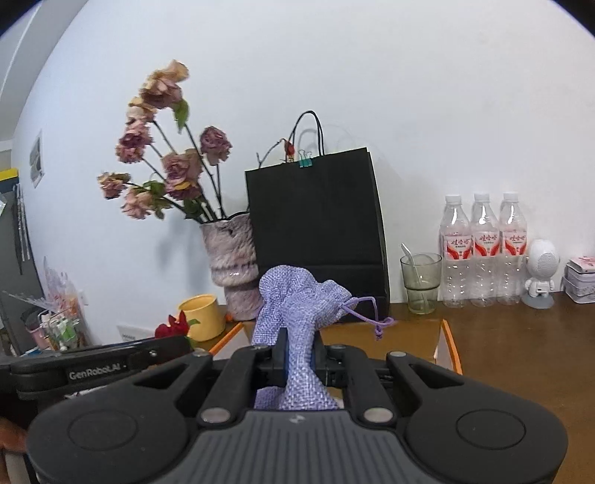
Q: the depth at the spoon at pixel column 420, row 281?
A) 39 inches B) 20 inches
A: B)
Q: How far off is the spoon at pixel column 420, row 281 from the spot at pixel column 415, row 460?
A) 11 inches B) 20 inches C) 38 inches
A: B)
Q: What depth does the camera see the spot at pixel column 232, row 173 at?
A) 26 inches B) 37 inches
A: A)
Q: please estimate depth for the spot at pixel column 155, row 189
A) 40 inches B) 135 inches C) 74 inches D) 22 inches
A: D)
